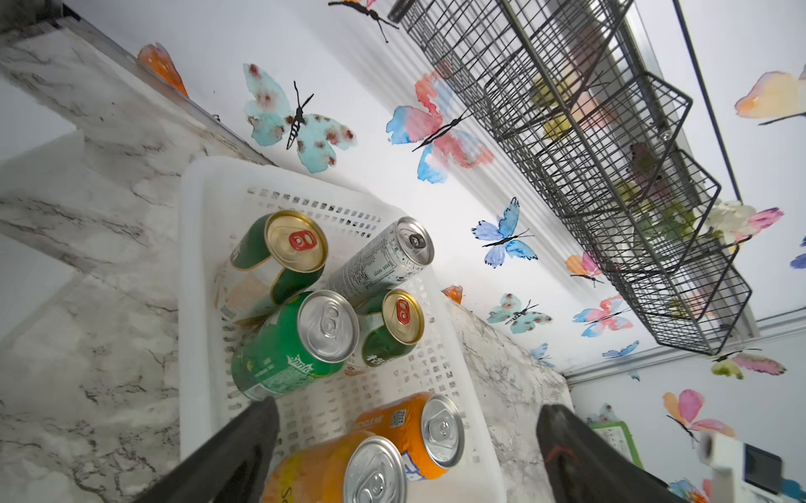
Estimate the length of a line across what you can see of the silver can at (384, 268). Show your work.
Real span ≈ 5.1 cm
Edges: (365, 245), (397, 284)
Span in the image = √((397 - 365)² + (284 - 245)²) = 50 px
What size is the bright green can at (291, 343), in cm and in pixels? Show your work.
Real span ≈ 12.0 cm
Edges: (231, 370), (356, 316)
Span in the image = √((356 - 231)² + (370 - 316)²) = 136 px
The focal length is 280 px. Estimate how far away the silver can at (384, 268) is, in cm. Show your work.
Distance = focal length × real span / span in the image = 280 × 5.1 / 50 = 28.6 cm
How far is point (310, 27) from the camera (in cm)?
30.6
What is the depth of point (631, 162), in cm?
38.2
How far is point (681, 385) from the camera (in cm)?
65.8
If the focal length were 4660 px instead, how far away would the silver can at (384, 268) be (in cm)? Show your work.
Distance = focal length × real span / span in the image = 4660 × 5.1 / 50 = 475.3 cm
